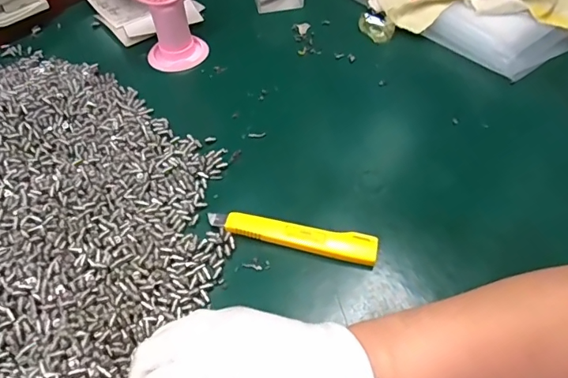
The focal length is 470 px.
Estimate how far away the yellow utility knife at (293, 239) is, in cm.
35.5
